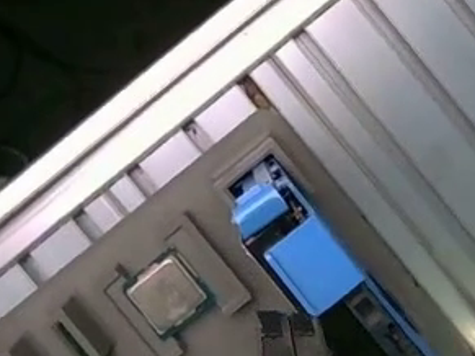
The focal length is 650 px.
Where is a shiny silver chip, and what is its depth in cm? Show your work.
Location: (167, 293)
Edges: (147, 270), (187, 319)
Size in pixels = sqrt((187 - 147)^2 + (319 - 270)^2) = 63 px
True size: about 3.4 cm
Distance = focal length * true size / size in pixels = 650 * 3.4 / 63 = 35.1 cm
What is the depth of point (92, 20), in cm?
119.2
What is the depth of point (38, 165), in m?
0.36
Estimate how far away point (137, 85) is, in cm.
36.1
